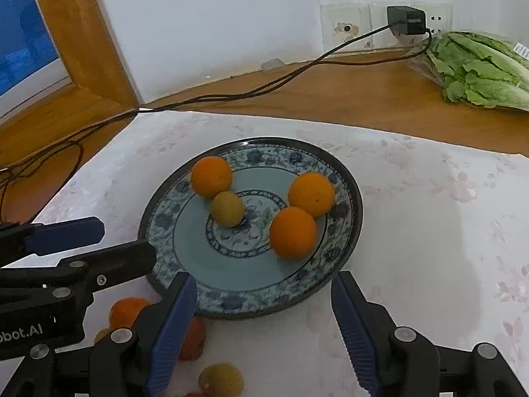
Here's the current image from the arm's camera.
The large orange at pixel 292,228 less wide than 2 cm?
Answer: No.
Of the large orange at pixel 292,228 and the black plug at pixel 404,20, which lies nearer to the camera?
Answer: The large orange.
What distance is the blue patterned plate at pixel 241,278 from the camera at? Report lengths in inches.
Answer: 7.8 in.
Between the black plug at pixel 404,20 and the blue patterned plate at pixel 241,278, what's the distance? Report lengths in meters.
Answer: 0.417 m.
